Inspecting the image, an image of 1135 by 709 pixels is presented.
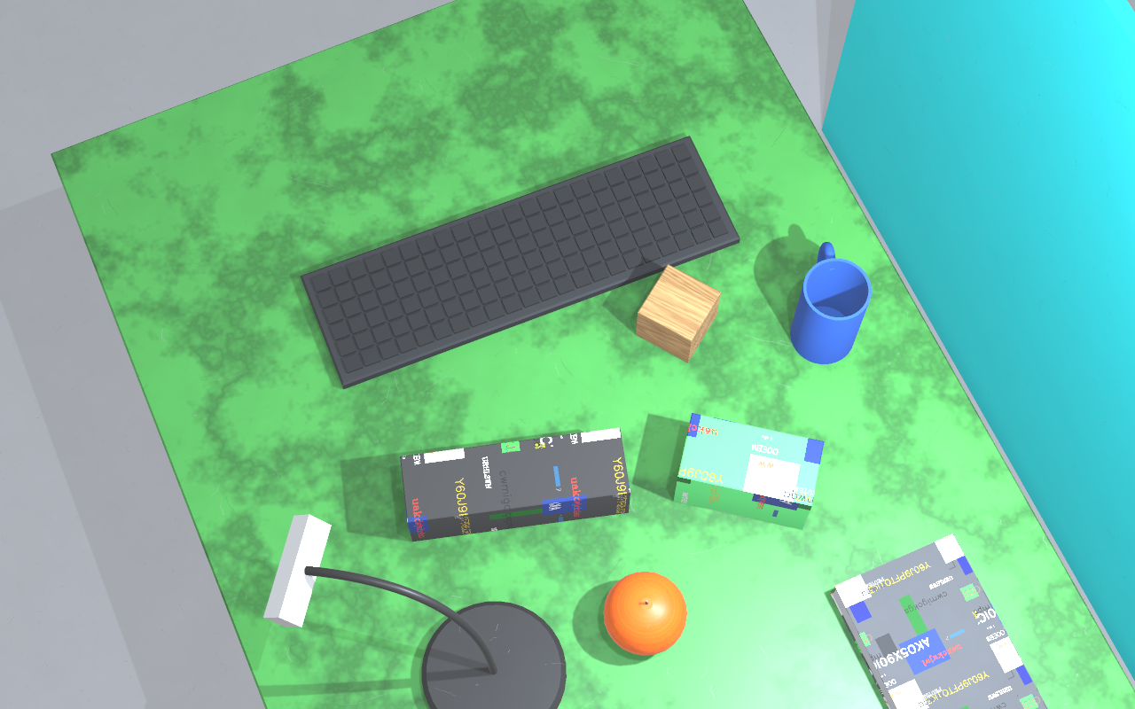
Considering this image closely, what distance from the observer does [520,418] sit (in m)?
1.838

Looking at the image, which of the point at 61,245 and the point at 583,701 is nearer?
the point at 583,701

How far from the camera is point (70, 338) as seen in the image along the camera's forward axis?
2.654m

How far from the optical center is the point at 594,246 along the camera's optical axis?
189.4cm

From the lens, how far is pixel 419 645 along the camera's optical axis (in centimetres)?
175.2

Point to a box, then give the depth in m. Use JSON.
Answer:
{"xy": [515, 484], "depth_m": 1.744}

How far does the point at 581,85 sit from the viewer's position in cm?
198.2

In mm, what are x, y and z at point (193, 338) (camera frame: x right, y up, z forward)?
(-379, 17, 1871)

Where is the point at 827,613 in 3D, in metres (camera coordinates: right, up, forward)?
(0.249, -0.248, 1.764)

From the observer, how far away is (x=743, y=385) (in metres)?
1.852

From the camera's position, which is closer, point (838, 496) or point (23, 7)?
point (838, 496)

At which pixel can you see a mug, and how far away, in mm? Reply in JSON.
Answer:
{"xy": [831, 298], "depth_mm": 1859}

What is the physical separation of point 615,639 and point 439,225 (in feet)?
1.588

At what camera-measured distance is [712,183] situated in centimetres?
192.2

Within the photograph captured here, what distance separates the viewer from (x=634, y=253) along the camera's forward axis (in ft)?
6.195

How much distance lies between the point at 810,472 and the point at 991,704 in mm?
269

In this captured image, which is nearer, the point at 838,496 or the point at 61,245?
the point at 838,496

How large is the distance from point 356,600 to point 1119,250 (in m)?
0.916

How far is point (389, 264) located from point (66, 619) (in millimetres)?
911
